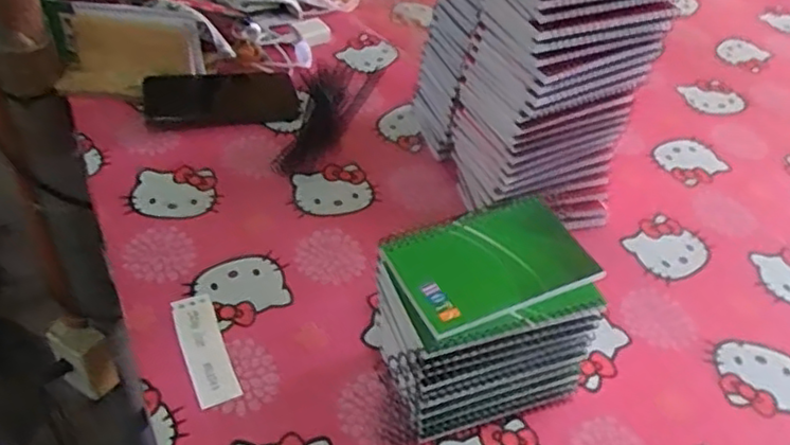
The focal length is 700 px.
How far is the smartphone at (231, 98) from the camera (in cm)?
77.9
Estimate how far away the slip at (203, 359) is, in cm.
55.7
